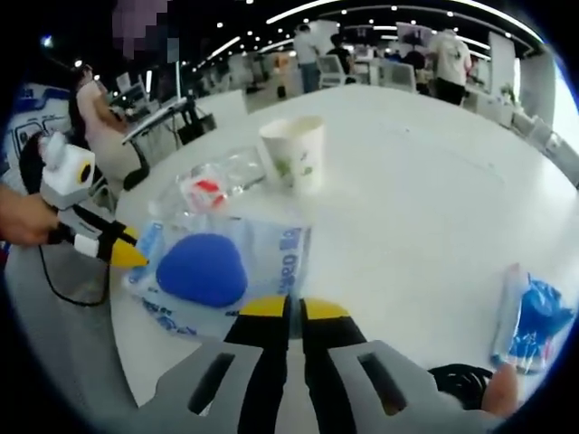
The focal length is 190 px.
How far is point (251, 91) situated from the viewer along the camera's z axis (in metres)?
4.339

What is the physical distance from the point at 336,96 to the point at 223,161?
611mm

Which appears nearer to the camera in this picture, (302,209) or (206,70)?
(302,209)

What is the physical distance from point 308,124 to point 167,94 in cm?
71.1

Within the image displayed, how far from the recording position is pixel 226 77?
3.845m

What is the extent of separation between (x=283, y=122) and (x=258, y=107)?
4260 mm

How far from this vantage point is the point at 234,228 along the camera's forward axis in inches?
7.88

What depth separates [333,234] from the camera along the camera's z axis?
7.06 inches

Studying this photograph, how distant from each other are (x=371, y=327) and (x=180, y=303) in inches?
6.40

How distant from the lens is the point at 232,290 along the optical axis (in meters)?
0.144

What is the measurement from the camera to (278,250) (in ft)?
0.563

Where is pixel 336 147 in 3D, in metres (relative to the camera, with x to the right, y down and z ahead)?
(0.073, -0.110, 0.305)

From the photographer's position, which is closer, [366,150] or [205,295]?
[205,295]

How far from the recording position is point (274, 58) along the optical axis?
366.6cm

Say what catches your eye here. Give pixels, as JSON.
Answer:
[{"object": "small blue packet", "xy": [529, 325]}]

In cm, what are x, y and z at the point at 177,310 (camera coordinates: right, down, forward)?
(-10.5, 8.9, 13.5)

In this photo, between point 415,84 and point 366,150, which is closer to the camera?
point 366,150

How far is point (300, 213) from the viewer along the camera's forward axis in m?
0.208
